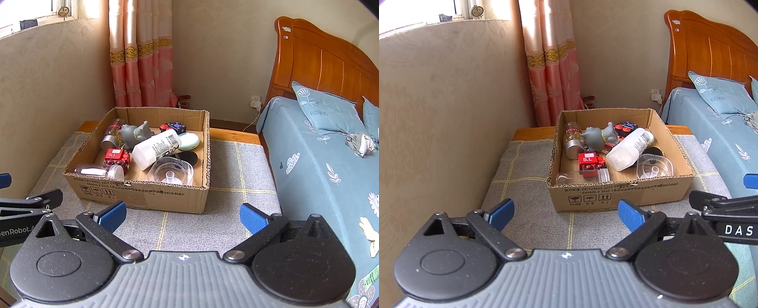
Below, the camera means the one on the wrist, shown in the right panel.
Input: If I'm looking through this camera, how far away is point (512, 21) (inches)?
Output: 18.7 in.
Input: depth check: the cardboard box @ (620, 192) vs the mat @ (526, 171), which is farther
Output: The mat.
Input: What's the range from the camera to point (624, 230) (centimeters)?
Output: 27.3 cm.
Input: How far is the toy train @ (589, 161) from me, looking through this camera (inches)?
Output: 13.2 in.
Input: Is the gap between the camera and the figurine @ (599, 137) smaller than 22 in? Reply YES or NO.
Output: YES.
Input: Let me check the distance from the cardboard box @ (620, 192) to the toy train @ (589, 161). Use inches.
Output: 3.7 in.
